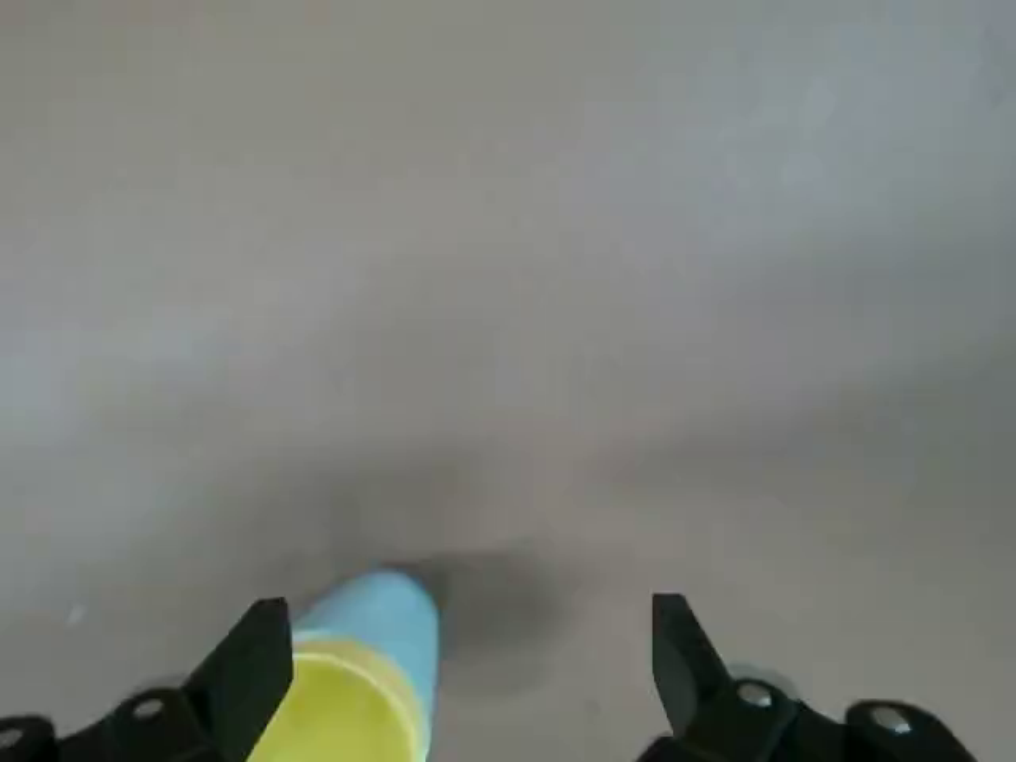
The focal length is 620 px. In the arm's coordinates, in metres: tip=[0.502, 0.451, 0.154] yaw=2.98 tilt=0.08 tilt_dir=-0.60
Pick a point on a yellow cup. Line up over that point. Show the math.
Yellow cup: pixel (340, 705)
Going straight down, the gripper lands at: (514, 469)
Error right in the image ≈ -0.056 m
Error up in the image ≈ -0.063 m
Image right, in the arm's axes = (cos(yaw), sin(yaw)) = (cos(2.98), sin(2.98)) = (-0.987, 0.161)
Image up, in the arm's axes = (-sin(yaw), cos(yaw)) = (-0.161, -0.987)
Move = error right * image right + error up * image up = -0.056 * (-0.987, 0.161) + (-0.063) * (-0.161, -0.987) = (0.065, 0.053) m
Target = tip + move = (0.502, 0.451) + (0.065, 0.053) = (0.567, 0.504) m
Distance to move = sqrt(0.065^2 + 0.053^2) = 0.084 m
Lined up before moving (within 0.02 m)? 0.084 >= 0.02, so no
